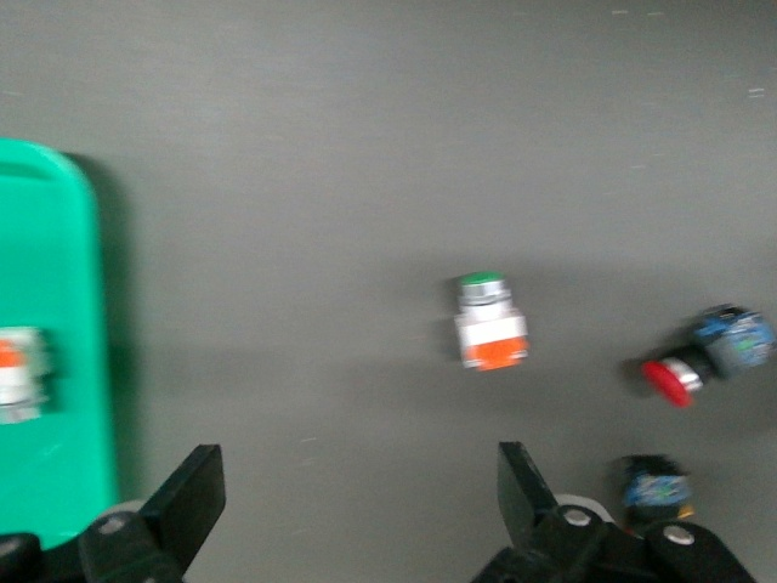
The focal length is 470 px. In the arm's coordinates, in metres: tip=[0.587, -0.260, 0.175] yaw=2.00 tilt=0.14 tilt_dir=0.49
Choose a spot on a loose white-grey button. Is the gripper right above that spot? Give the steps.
Loose white-grey button: at (491, 323)
Going straight down, the gripper lands at: (375, 326)
Offset right in the image ≈ 0.078 m
Offset up in the image ≈ 0.008 m
Image right, in the arm's axes = (cos(yaw), sin(yaw)) = (cos(2.00), sin(2.00)) = (-0.416, 0.909)
Image up, in the arm's axes = (-sin(yaw), cos(yaw)) = (-0.909, -0.416)
Move = offset right × image right + offset up × image up = 0.078 × (-0.416, 0.909) + 0.008 × (-0.909, -0.416) = (-0.040, 0.068) m
Goal = tip + move = (0.587, -0.260) + (-0.040, 0.068) = (0.547, -0.192) m
Distance to move = √((-0.040)² + 0.068²) = 0.079 m
Lined up (within 0.02 m)? 0.079 ≥ 0.02, so no
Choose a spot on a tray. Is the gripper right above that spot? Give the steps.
Tray: at (56, 243)
Going straight down, the gripper lands at: (375, 326)
Offset right in the image ≈ -0.218 m
Offset up in the image ≈ 0.067 m
Image right, in the arm's axes = (cos(yaw), sin(yaw)) = (cos(2.00), sin(2.00)) = (-0.416, 0.909)
Image up, in the arm's axes = (-sin(yaw), cos(yaw)) = (-0.909, -0.416)
Move = offset right × image right + offset up × image up = -0.218 × (-0.416, 0.909) + 0.067 × (-0.909, -0.416) = (0.030, -0.226) m
Goal = tip + move = (0.587, -0.260) + (0.030, -0.226) = (0.617, -0.486) m
Distance to move = √(0.030² + (-0.226)²) = 0.228 m
Lined up (within 0.02 m)? 0.228 ≥ 0.02, so no
